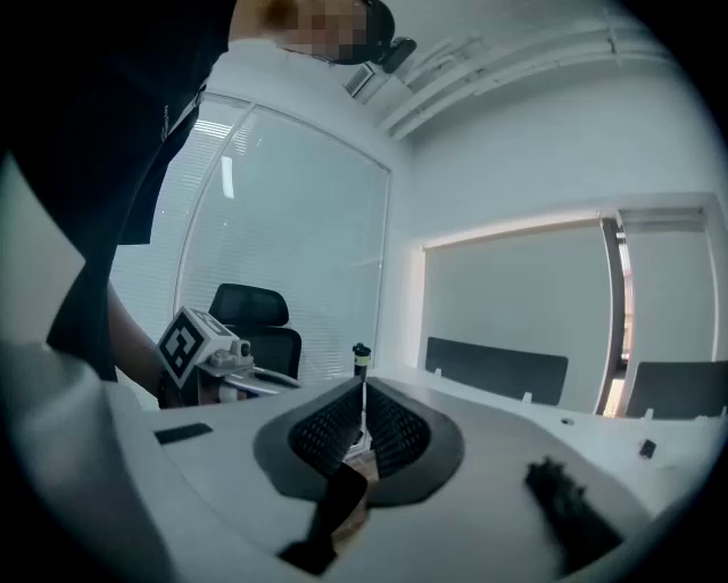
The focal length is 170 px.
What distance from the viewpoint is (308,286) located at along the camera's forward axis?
941mm

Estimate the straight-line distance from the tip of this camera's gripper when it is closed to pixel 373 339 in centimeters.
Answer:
113.4

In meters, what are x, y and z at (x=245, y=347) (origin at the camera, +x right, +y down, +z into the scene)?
(-0.166, 0.079, 0.201)

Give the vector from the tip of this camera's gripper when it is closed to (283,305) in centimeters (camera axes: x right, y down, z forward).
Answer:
(-38.4, 1.9, 66.4)

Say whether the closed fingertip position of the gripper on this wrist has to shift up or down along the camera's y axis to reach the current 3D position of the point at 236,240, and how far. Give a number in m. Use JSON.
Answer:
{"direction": "up", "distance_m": 0.300}

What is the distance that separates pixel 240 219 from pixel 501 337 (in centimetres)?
162.7

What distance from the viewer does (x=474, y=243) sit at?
1114 mm

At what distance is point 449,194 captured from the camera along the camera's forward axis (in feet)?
3.851

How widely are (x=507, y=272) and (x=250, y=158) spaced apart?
1.703 m

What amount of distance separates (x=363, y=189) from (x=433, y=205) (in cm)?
59.3

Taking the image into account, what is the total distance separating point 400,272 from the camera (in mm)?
1349

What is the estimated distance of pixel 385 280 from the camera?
1.256 meters

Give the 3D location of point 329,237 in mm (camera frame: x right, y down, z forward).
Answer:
(-227, -331, 1028)

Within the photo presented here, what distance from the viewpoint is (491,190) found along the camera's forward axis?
90.2cm

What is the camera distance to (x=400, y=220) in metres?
1.387

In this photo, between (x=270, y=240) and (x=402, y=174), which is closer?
(x=270, y=240)

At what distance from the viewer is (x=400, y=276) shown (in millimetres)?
1347

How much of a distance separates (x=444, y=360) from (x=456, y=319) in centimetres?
32.6

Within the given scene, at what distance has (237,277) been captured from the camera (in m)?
0.718

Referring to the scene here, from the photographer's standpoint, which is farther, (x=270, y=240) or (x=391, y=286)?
(x=391, y=286)

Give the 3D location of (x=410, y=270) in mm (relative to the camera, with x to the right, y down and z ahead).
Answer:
(371, -169, 1407)

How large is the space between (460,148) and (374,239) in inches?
44.41

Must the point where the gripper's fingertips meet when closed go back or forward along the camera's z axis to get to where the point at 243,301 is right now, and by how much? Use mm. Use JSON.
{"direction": "forward", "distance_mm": 550}

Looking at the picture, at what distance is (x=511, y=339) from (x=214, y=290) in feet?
5.347

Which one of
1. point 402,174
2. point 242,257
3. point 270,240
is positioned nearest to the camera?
point 242,257

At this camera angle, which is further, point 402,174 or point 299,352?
point 402,174

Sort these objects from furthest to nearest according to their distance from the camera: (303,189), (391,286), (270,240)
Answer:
(391,286) → (303,189) → (270,240)
